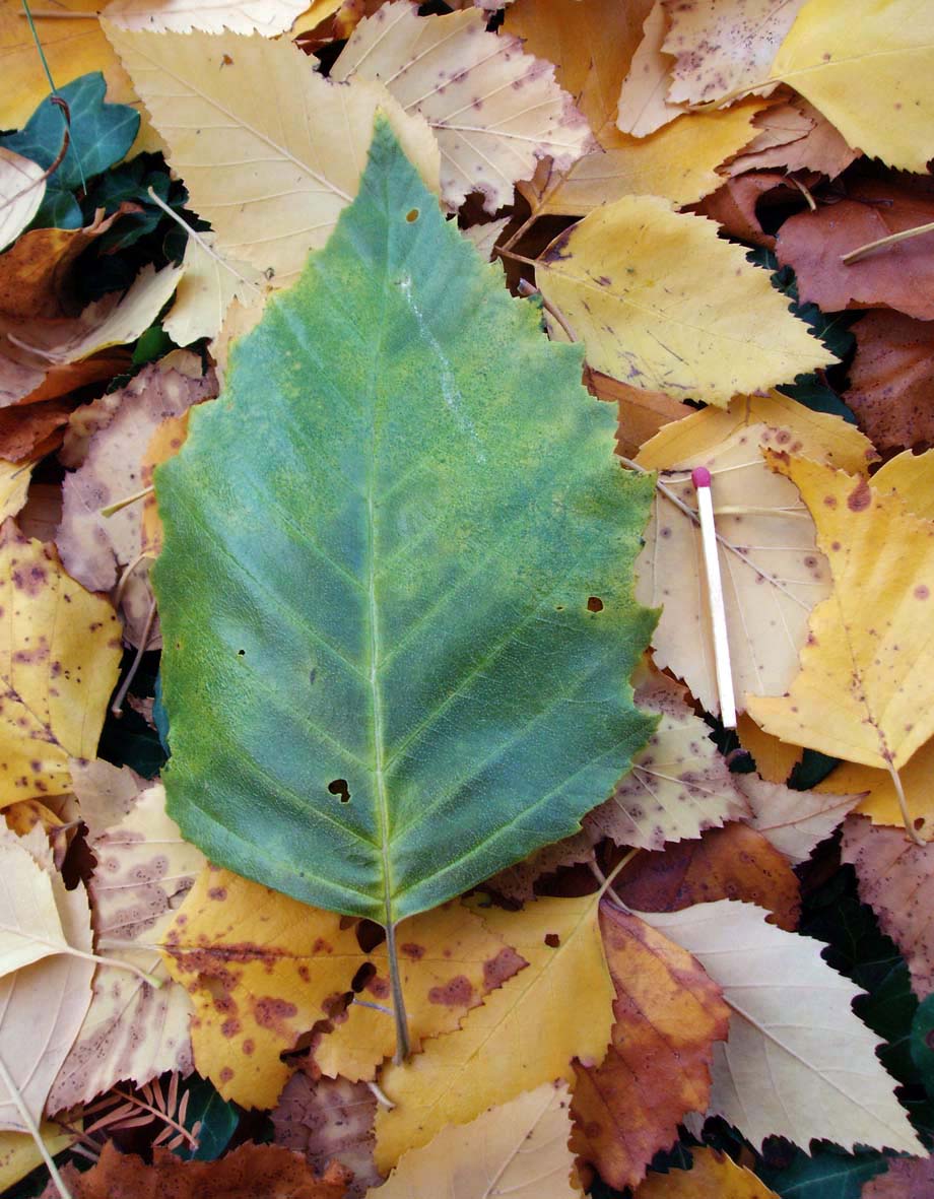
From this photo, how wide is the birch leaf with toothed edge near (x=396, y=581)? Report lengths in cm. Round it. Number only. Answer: 8
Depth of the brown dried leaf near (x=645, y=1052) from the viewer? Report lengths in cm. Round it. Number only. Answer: 22
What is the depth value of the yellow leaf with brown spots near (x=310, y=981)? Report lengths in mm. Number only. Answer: 227
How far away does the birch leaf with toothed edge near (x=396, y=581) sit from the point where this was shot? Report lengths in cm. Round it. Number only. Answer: 21
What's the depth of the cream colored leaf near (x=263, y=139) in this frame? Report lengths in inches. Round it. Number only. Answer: 10
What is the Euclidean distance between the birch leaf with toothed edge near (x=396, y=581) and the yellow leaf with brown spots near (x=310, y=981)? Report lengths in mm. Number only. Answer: 70
